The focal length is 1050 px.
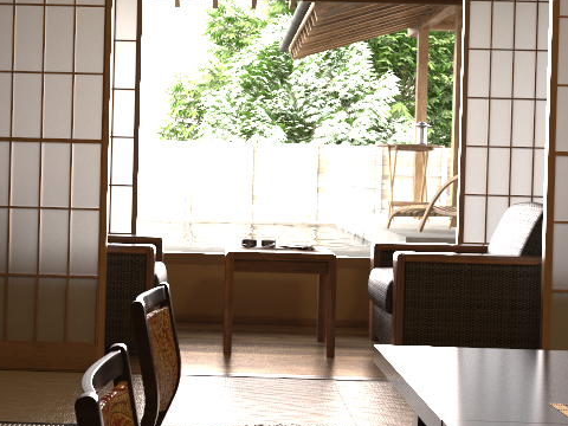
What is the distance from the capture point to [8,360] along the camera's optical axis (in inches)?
178

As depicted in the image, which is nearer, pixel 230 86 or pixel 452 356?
pixel 452 356

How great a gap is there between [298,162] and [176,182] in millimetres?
1447

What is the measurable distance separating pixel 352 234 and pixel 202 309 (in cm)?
382

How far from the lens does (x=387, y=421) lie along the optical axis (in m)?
3.82

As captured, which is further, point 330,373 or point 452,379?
point 330,373

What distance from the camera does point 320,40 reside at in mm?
10140

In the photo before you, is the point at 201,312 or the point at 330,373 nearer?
the point at 330,373

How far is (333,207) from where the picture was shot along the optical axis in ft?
40.6

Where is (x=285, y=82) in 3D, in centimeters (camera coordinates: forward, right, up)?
(1797, 2, 224)

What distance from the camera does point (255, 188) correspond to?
12.3 meters

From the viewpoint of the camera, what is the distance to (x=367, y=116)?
17.2 m

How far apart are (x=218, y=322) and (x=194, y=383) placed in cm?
184

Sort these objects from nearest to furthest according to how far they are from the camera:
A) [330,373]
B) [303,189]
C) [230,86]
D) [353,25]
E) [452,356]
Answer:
[452,356], [330,373], [353,25], [303,189], [230,86]

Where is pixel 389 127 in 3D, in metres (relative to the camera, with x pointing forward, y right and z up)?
(18.15, 1.80, 1.47)

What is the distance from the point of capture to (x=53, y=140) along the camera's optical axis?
177 inches

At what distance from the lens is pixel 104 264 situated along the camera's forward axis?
4.52 metres

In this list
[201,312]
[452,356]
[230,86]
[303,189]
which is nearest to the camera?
[452,356]

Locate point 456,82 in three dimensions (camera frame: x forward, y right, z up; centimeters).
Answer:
(909, 146, 112)

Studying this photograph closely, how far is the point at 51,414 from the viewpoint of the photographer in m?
3.69

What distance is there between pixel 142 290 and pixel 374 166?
776cm

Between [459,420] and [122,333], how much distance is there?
2821mm

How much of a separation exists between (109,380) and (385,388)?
2.74 metres
